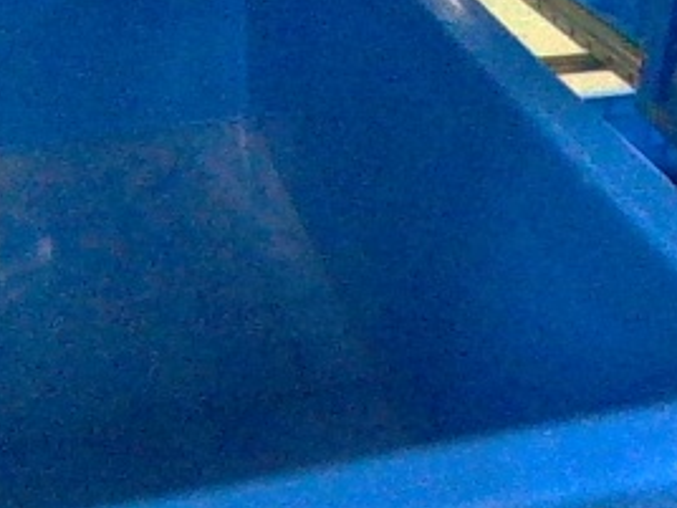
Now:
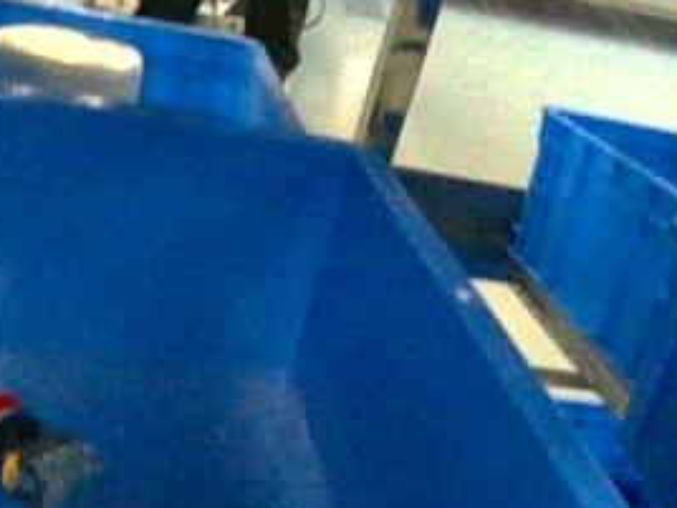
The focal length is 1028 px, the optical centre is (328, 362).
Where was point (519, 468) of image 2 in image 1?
[480, 122]
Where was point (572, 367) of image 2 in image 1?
[580, 49]
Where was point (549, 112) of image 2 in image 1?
out of view
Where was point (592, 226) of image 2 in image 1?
out of view
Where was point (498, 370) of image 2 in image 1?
[437, 10]
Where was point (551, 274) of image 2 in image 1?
out of view
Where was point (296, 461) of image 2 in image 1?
[269, 208]
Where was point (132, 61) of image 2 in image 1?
out of view
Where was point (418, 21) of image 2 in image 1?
out of view
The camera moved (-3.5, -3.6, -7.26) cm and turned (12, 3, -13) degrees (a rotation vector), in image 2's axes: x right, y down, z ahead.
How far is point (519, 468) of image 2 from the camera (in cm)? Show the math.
In image 1: (480, 122)
Lens distortion: small
Without the rotation = (480, 122) rotated by (-12, -3, 13) degrees = (447, 373)
Parallax in y = 373 - 468 = -95 px
Pixels from centre = 373 - 362 = 11 px
Depth = (focal length * move down - pixels from centre * move ahead) / parallax = (1028 * (-3.6) - 11 * (-7.26)) / (-95) = (-3700.8 - (-79.86)) / (-95) = -3620.94 / (-95) = 38.1 cm
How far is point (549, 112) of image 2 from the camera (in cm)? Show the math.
In image 1: out of view, so can't triangulate
Estimated depth ~ 107.7 cm
